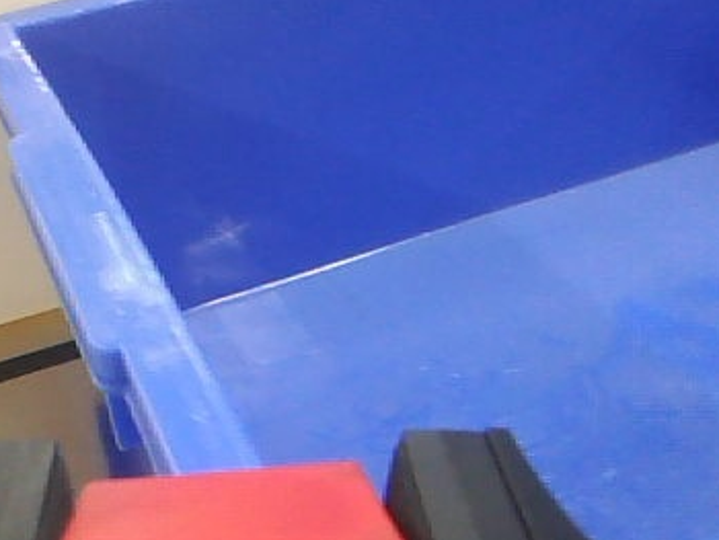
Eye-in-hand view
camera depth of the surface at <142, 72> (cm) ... 43.2
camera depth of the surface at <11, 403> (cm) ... 46.2
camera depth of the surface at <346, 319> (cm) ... 49.8
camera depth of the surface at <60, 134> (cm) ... 31.6
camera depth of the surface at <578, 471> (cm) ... 41.9
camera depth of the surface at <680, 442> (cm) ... 43.0
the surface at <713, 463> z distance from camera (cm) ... 42.2
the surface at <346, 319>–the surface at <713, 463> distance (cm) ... 17.1
